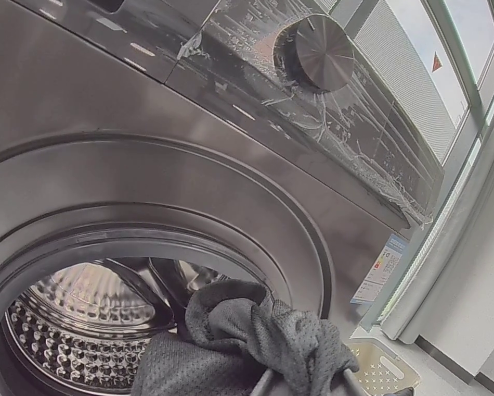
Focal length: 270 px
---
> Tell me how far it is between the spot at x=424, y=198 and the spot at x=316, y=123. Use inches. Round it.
9
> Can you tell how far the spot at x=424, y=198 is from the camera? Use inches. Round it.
12
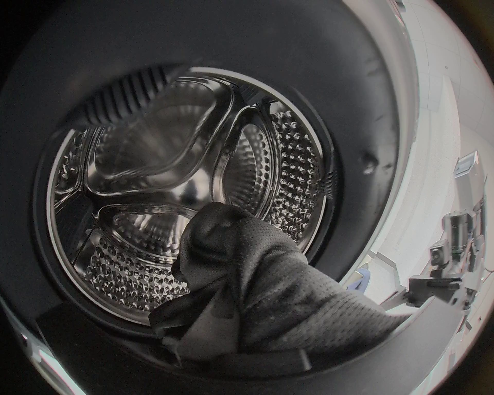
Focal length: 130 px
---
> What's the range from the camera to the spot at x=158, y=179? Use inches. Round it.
10
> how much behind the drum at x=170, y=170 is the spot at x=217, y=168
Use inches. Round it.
2
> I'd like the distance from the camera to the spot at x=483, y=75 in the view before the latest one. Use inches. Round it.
62
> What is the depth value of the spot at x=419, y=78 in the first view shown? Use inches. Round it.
51
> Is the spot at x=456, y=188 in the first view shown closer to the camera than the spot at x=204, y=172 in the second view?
No.
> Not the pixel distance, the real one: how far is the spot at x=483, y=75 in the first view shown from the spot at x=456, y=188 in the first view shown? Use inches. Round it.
40
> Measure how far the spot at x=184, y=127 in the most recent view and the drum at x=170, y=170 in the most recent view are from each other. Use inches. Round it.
4
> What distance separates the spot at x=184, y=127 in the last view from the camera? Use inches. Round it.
9
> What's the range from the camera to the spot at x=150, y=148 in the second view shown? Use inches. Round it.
9
